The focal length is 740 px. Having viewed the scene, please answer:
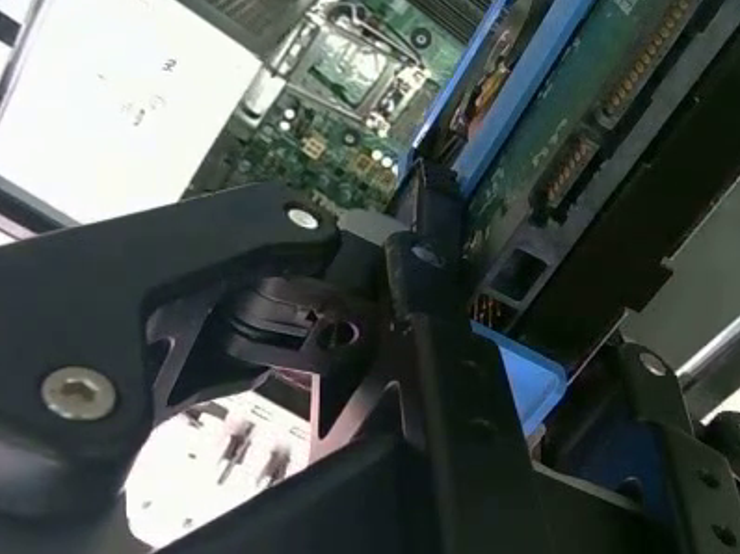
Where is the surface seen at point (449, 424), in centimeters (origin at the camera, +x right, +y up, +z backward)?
(0.8, -1.6, -7.8)

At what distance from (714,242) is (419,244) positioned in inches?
12.98

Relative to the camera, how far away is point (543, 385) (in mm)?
118

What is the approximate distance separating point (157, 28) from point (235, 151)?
0.18 metres

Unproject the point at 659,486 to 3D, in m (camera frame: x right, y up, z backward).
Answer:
(0.036, -0.026, -0.088)

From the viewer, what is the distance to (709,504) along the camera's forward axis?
8.4cm

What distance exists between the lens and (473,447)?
7.7cm

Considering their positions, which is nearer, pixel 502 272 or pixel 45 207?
pixel 502 272

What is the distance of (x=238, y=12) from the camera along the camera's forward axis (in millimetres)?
315

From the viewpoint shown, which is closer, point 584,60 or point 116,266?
point 116,266

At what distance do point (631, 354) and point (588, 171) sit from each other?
0.115ft

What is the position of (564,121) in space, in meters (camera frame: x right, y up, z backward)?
(0.030, 0.024, -0.112)

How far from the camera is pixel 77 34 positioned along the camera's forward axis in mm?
298

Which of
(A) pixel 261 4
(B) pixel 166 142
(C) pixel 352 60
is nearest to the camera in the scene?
(B) pixel 166 142

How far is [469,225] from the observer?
0.13 m

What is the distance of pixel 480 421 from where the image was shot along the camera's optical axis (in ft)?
0.27

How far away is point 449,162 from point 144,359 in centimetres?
9.8

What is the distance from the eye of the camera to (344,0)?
413 mm

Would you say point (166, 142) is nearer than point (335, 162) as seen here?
Yes

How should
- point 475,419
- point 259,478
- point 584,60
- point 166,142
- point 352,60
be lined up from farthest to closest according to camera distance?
point 259,478 > point 352,60 > point 166,142 > point 584,60 > point 475,419

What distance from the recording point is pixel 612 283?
111 mm

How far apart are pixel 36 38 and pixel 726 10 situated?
0.28 m
